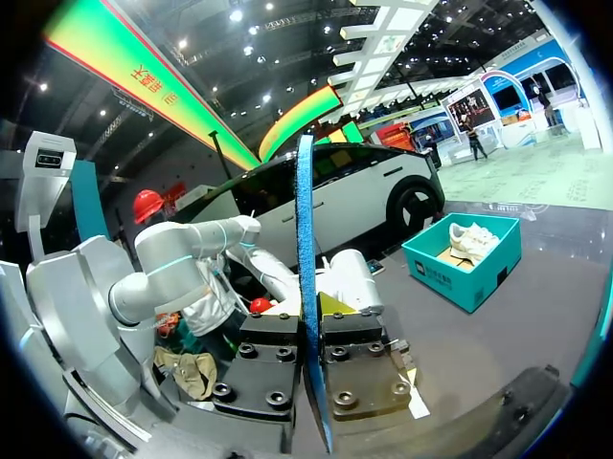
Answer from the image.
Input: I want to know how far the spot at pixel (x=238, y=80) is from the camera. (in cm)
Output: Roughly 457.8cm from the viewpoint.
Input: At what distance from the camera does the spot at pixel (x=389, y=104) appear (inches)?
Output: Depth: 252.6in.
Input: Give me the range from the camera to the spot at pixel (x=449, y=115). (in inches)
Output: Roughly 218.9in.
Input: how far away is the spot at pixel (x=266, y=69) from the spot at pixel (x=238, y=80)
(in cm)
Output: The distance is about 89.5cm.
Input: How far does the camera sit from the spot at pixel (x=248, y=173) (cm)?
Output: I'd say 272.4cm.
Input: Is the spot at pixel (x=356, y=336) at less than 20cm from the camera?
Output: yes
